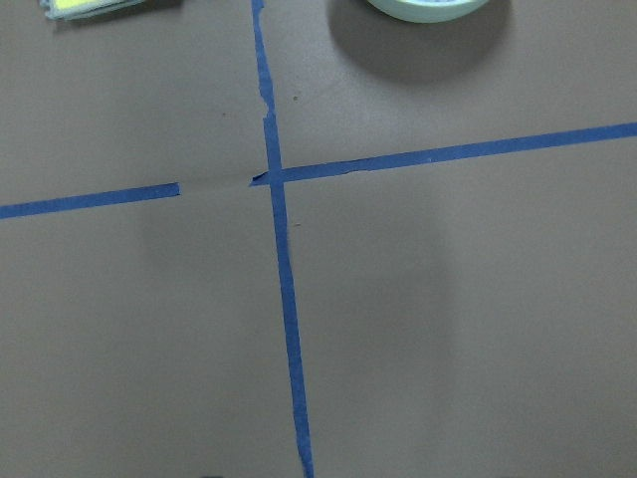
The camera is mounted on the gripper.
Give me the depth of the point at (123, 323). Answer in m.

0.333 meters

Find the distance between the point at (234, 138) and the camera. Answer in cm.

34.3 centimeters

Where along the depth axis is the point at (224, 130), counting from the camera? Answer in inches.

13.6 inches

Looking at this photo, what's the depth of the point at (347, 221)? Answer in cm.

33.3 centimeters

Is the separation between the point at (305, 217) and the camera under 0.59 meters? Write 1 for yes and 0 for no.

1

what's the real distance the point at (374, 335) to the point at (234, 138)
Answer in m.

0.176 meters

